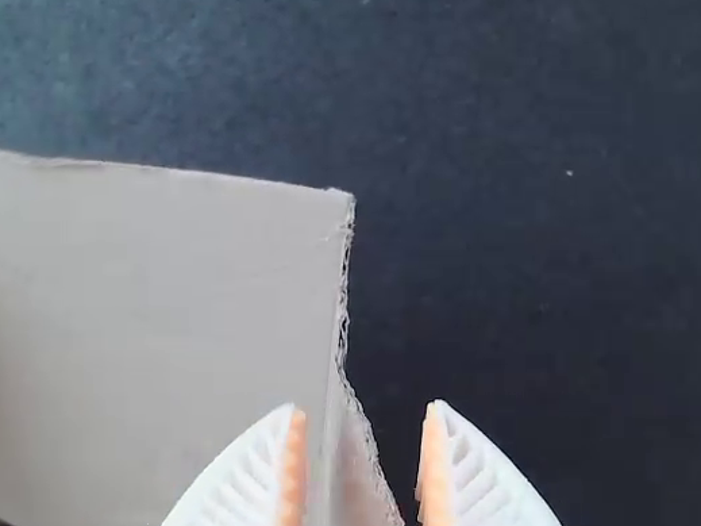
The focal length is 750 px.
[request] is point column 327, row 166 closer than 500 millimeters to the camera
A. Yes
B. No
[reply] A
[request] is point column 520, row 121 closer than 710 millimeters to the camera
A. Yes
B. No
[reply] A
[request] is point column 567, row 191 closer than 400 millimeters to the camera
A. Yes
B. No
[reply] A
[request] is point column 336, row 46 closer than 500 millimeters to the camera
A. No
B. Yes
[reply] B
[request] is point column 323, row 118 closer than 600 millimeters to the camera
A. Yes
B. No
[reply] A
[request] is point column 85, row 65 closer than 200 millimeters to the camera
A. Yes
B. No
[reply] B
